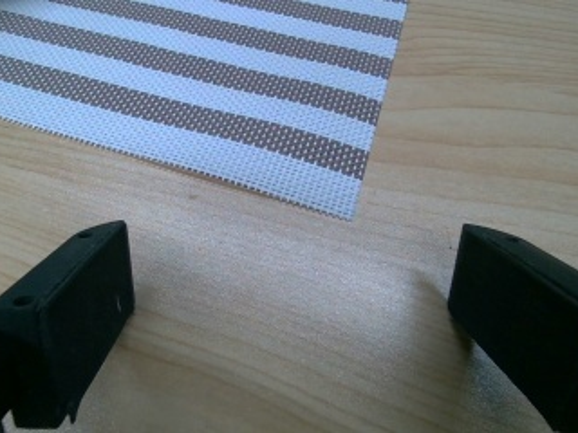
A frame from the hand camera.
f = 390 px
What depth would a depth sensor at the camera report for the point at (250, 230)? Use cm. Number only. 11
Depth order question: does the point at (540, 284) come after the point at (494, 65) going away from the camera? No
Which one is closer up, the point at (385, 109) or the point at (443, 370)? point at (443, 370)
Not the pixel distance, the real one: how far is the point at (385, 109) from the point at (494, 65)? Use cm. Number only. 5
